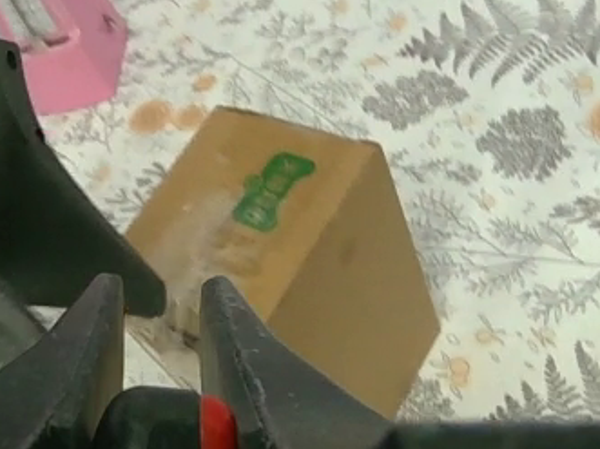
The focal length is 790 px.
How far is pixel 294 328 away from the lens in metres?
0.338

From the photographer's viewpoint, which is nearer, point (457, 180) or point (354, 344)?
point (354, 344)

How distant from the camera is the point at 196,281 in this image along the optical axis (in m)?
0.335

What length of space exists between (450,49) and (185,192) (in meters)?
0.326

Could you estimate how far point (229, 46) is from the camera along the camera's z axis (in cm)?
69.4

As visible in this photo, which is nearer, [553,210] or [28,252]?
[28,252]

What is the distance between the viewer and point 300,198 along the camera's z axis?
349mm

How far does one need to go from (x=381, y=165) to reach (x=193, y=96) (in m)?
0.342

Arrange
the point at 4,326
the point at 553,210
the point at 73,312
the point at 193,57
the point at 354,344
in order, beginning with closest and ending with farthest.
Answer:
the point at 73,312
the point at 4,326
the point at 354,344
the point at 553,210
the point at 193,57

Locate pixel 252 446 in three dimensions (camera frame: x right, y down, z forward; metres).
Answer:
(-0.005, 0.023, 0.083)

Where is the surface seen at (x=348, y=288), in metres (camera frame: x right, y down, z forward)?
(0.020, 0.029, 0.370)

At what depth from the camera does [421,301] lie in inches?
17.83

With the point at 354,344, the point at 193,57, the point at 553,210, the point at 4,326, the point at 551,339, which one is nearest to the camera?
the point at 4,326

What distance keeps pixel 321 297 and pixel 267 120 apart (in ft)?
0.299

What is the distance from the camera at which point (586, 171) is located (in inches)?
21.04

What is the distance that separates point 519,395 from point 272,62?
0.341 m

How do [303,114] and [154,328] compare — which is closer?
[154,328]

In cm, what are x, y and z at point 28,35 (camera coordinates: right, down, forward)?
(-24.0, -16.7, 65.8)

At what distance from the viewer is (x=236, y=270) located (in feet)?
1.097

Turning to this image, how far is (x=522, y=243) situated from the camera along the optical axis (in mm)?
517

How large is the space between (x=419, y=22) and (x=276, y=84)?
0.123 metres

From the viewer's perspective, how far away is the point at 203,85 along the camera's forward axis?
67.4 cm

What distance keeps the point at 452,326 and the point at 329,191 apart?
185 mm
